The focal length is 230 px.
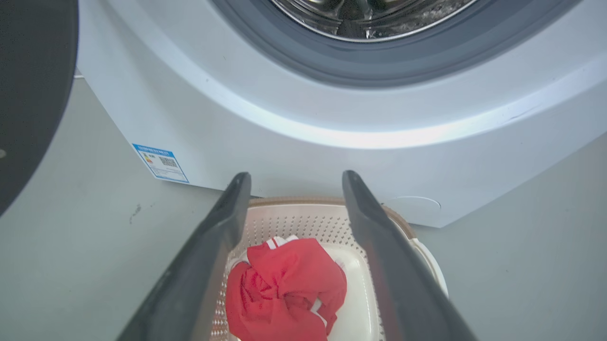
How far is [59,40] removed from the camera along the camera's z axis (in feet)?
0.542

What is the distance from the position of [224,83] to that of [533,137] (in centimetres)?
36.5

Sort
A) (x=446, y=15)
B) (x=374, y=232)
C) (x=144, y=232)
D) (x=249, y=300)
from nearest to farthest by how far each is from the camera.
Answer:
(x=374, y=232) < (x=446, y=15) < (x=249, y=300) < (x=144, y=232)

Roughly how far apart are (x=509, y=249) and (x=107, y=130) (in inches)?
38.45

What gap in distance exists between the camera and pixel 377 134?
30.5 centimetres

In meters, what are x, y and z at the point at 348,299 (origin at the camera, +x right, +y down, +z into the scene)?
(0.084, 0.242, 0.410)

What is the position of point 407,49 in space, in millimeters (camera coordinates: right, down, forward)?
(118, -130, 257)

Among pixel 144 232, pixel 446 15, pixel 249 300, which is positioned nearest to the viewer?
pixel 446 15

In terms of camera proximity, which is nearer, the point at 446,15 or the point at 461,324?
the point at 461,324

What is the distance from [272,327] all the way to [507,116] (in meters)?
0.360

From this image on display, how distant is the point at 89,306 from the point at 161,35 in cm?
43.6

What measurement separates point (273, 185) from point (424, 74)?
0.293 metres

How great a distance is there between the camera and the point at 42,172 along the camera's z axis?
0.481 meters

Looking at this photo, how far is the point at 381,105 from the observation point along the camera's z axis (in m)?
0.275

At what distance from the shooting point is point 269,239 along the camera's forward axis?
16.25 inches

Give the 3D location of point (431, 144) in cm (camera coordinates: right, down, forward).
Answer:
(16.1, -2.5, 28.5)

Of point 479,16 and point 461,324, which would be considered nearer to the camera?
point 461,324

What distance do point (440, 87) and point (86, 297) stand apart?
604 millimetres

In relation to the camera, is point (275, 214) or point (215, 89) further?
point (275, 214)

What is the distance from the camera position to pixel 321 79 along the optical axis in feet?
0.847

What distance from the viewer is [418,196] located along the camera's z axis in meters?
0.391

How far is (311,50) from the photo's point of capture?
23.5 cm

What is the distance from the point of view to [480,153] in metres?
0.287
